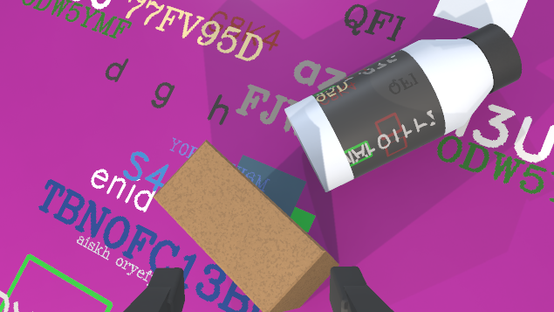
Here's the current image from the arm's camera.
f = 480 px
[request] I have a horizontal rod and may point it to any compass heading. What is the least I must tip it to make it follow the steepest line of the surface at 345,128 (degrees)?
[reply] 16°
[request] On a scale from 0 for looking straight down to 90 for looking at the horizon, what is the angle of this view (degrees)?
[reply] 19°
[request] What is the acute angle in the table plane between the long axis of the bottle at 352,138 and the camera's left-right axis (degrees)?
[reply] 25°
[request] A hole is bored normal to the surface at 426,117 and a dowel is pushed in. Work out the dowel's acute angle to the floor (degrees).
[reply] 44°
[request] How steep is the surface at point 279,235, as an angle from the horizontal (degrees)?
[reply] 0°
